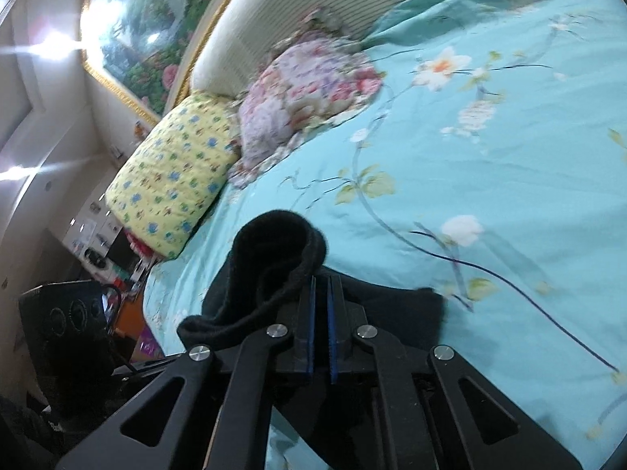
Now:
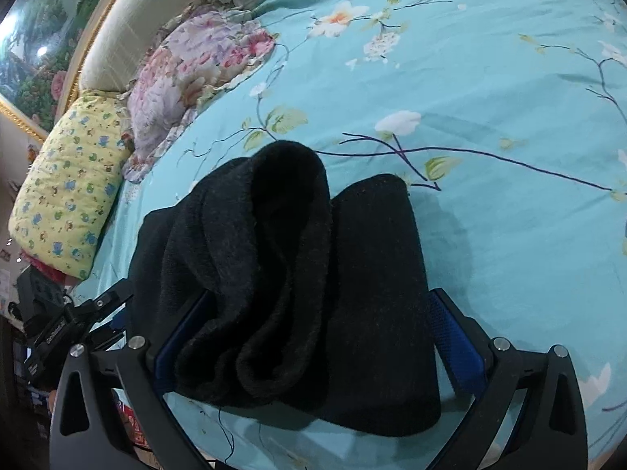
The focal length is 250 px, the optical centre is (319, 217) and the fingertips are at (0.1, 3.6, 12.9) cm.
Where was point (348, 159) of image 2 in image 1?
[413, 250]
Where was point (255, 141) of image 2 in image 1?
[346, 196]
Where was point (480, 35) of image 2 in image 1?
[570, 127]
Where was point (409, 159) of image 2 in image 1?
[459, 270]
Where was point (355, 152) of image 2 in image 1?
[420, 245]
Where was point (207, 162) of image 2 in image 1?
[304, 199]
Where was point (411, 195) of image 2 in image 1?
[449, 305]
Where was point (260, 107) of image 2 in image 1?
[358, 158]
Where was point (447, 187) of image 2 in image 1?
[477, 311]
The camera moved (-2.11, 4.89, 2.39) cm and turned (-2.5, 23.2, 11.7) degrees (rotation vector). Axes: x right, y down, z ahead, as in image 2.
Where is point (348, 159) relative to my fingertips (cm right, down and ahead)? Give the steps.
Match in image 1: (413, 250)
Lens distortion: small
Corrected for the turn = (413, 250) rotated by (2.5, -23.2, -11.7) degrees = (311, 229)
Parallax in y = 229 - 159 = 70 px
Pixels from centre = 229 - 217 = 12 px
Depth = (focal length · move down - pixels from centre · move ahead) / parallax = (250 · 4.89 - 12 · 2.39) / 70 = (1222.5 - 28.68) / 70 = 1193.82 / 70 = 17.1 cm
Right of the camera = (x - centre x) · depth / focal length = (348 - 319) · 17.1 / 250 = 2.0 cm
Down from the camera = (y - centre y) · depth / focal length = (159 - 217) · 17.1 / 250 = -4.0 cm
Offset = (right, down, depth) - fingertips = (2.0, -4.0, 17.1) - (0.1, 3.6, 12.9) = (1.9, -7.6, 4.2) cm
If I closed now, would that point be between the fingertips? no
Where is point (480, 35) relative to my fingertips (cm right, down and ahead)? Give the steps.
Match in image 1: (570, 127)
Lens distortion: too large to triangulate
Depth ≈ 13.3 cm
Right of the camera ≈ 13.5 cm
Down from the camera ≈ -15.2 cm
Offset = (right, down, depth) - fingertips = (13.5, -15.2, 13.3) - (0.1, 3.6, 12.9) = (13.4, -18.8, 0.4) cm
If I closed now, would that point be between the fingertips? no
